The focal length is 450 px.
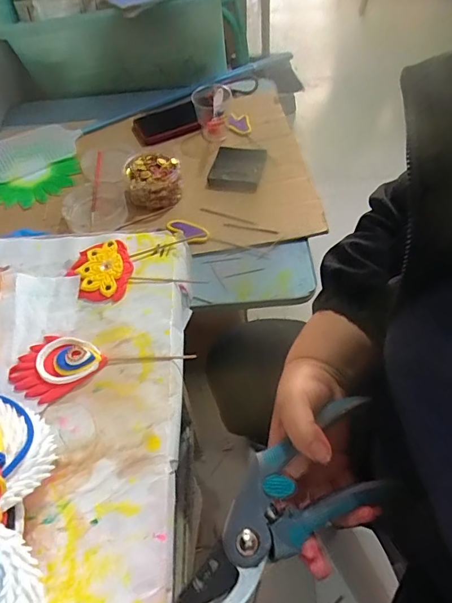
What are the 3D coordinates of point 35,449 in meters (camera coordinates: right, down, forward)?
(-0.147, 0.114, 0.344)

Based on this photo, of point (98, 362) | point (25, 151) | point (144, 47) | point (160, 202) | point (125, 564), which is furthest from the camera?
point (144, 47)

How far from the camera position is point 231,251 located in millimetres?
729

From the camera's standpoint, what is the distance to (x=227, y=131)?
0.90 m

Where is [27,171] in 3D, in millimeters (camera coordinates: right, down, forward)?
(-382, -251, 859)

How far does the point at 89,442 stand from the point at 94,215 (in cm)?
44.4

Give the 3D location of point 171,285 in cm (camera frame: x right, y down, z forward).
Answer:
(-6.0, -1.8, 49.3)

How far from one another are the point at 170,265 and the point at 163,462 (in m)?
0.23

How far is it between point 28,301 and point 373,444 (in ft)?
1.30

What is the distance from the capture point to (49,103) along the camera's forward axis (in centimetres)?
104.3

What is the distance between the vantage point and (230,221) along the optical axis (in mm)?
768

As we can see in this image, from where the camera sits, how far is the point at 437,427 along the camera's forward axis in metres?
0.26

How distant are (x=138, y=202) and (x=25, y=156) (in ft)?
0.91

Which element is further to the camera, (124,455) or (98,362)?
(98,362)

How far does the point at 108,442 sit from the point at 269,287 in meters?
0.36

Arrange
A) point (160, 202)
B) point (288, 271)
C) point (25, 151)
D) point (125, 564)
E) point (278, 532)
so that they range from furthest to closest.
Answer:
point (25, 151)
point (160, 202)
point (288, 271)
point (125, 564)
point (278, 532)

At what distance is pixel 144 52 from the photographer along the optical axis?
1051 millimetres

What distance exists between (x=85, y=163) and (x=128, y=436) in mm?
658

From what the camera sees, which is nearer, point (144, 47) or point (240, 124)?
point (240, 124)

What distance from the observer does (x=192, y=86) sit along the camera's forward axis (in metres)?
1.04

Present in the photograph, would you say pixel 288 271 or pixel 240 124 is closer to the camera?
pixel 288 271

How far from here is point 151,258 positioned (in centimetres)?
52.0

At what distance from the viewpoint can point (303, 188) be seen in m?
0.80
